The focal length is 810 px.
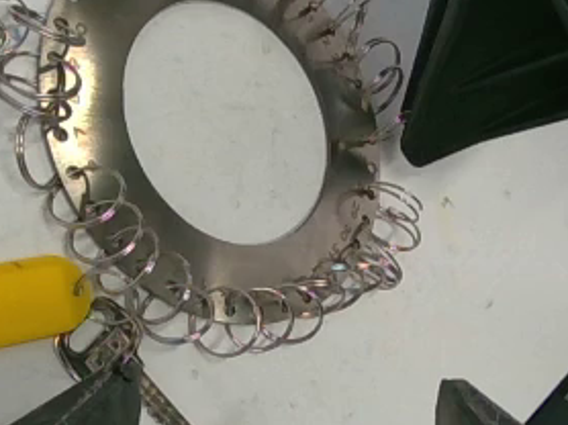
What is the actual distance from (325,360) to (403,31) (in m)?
0.151

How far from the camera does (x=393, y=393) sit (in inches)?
11.98

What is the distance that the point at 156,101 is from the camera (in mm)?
265

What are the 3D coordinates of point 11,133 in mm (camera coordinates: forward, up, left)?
(231, 22, 76)

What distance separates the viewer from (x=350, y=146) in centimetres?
31.7

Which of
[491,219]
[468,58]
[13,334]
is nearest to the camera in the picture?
[13,334]

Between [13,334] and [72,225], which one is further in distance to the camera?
[72,225]

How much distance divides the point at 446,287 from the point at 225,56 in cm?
13.3

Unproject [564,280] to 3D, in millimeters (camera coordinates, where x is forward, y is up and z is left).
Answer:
(397, -34, -141)

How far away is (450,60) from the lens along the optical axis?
0.281 metres

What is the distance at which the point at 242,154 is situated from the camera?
28.3cm

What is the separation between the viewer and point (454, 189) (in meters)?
0.354

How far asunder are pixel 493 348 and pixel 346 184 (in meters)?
0.105

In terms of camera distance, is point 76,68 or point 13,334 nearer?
point 13,334

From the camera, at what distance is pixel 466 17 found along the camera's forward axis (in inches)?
10.49

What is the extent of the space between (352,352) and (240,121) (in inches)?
3.66

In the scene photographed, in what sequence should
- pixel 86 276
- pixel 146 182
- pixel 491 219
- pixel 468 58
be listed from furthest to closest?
1. pixel 491 219
2. pixel 468 58
3. pixel 146 182
4. pixel 86 276

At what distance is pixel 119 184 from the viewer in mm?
248

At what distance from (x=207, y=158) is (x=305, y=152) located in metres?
0.044

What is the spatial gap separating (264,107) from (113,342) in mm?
105

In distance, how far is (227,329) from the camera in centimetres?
26.3

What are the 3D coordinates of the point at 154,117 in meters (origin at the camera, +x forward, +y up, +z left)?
(0.263, 0.030, 0.041)
